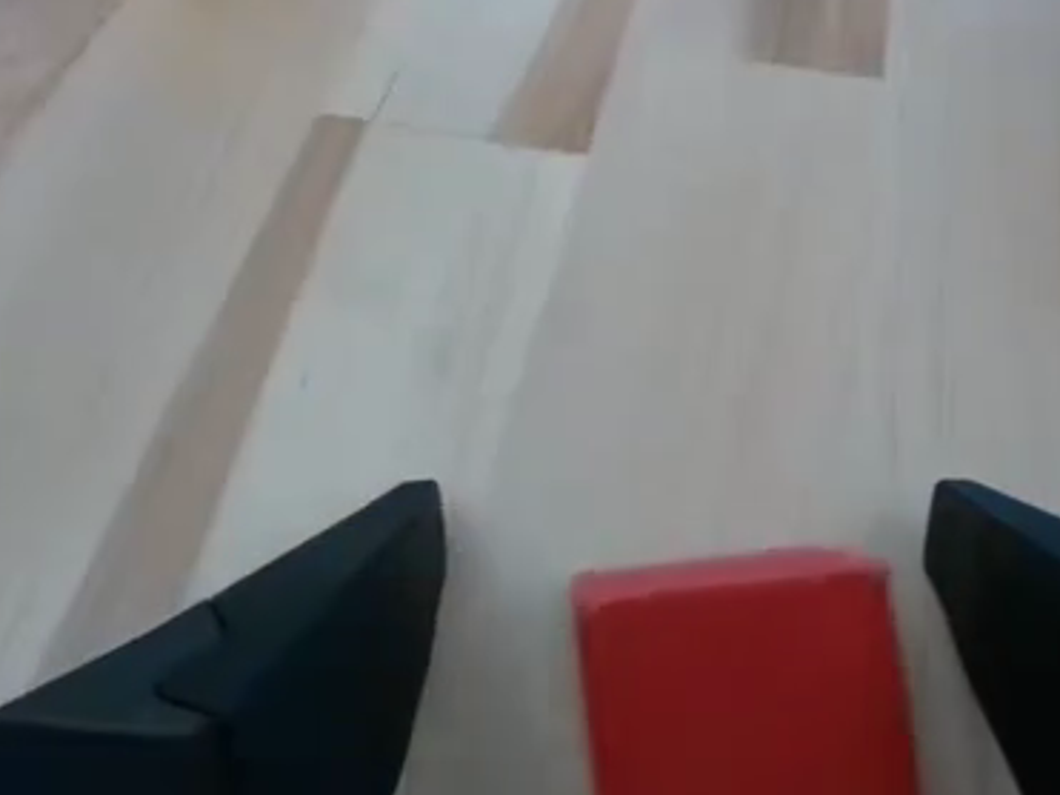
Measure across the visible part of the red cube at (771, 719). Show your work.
Actual size: about 3.0 cm
Endpoints: (590, 741), (910, 703)
Size in the image = sqrt((910 - 590)^2 + (741 - 703)^2) = 322 px
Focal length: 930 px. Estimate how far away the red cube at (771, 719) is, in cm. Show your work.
Distance from the camera = focal length * actual size / size in the image = 930 * 3.0 / 322 = 8.7 cm
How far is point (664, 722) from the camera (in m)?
0.083
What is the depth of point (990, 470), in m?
0.101
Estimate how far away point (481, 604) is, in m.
0.095
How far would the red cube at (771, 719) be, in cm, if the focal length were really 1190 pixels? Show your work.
Distance from the camera = focal length * actual size / size in the image = 1190 * 3.0 / 322 = 11.1 cm
